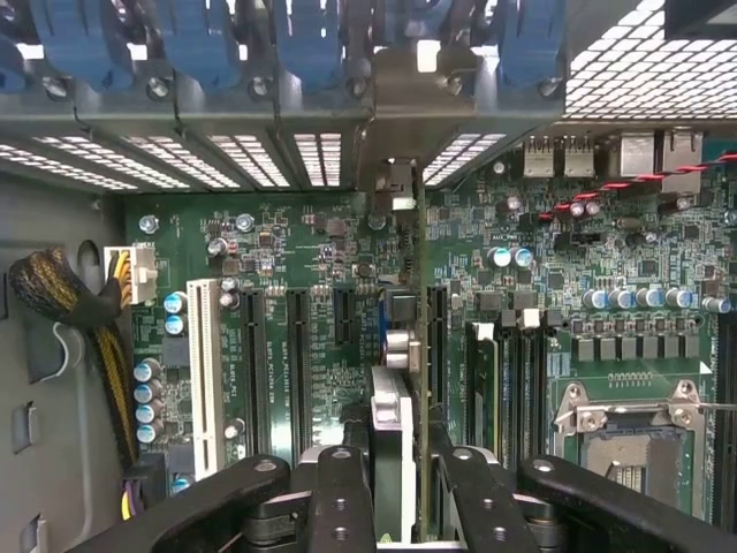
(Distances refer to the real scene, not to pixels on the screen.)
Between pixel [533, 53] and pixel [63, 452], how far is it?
19.3 cm.
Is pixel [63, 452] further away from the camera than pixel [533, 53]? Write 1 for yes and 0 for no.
1
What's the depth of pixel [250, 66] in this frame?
9.0 cm.
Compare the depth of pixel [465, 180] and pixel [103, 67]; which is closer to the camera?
Pixel [103, 67].
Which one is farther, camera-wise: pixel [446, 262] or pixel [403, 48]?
Pixel [446, 262].
